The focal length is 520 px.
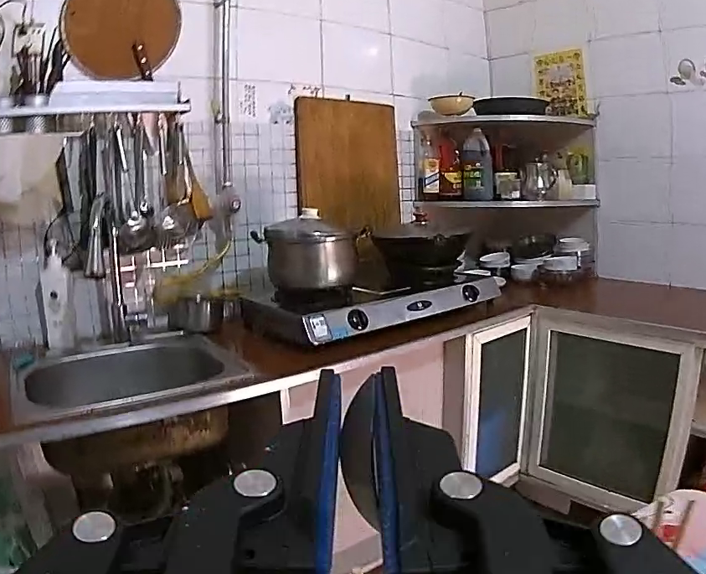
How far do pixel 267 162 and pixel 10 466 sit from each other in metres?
1.180

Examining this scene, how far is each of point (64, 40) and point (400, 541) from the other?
1511 millimetres

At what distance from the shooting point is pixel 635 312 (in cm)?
140.4

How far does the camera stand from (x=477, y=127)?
1920 mm

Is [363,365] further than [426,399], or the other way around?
[426,399]

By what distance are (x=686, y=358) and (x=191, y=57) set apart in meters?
1.667

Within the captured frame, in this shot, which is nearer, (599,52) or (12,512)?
(12,512)

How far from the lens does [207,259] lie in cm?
148.9

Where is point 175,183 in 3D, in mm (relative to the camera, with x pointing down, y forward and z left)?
(-288, 1378, 500)

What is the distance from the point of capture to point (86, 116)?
1.188 m

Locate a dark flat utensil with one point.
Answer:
(360, 462)

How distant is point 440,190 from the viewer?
1.978m

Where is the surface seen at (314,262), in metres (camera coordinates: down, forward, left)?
(-0.061, 1.299, 0.097)

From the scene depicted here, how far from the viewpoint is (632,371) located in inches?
52.82

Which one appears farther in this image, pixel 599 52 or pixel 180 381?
pixel 599 52

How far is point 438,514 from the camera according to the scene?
0.246ft

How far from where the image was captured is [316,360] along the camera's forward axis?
1.133 meters

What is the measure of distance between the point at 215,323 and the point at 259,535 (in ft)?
4.566
